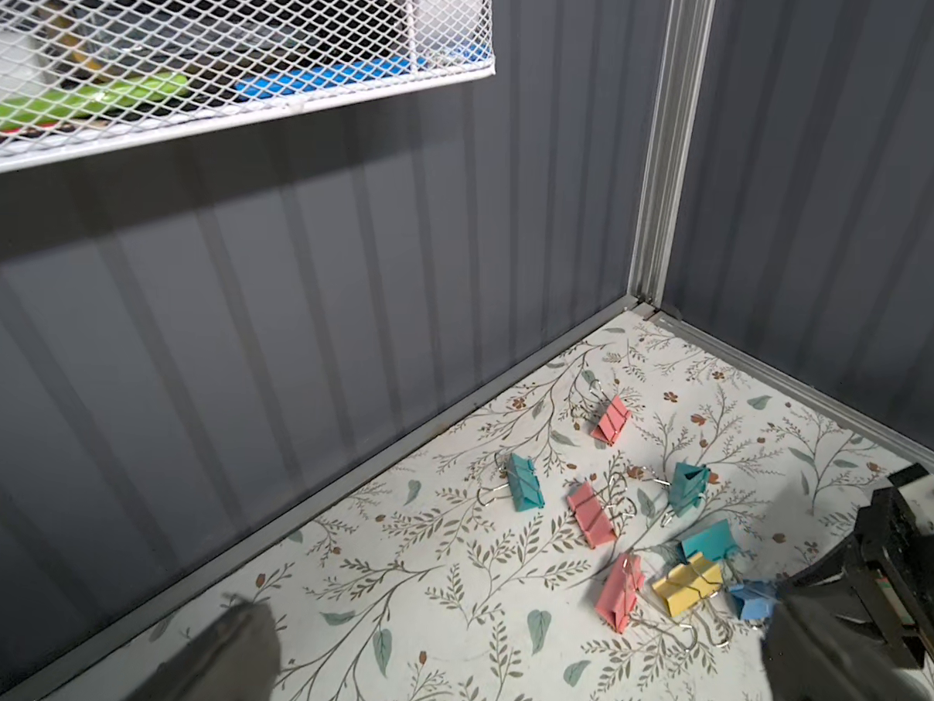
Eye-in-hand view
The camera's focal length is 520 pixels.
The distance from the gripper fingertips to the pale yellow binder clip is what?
374 millimetres.
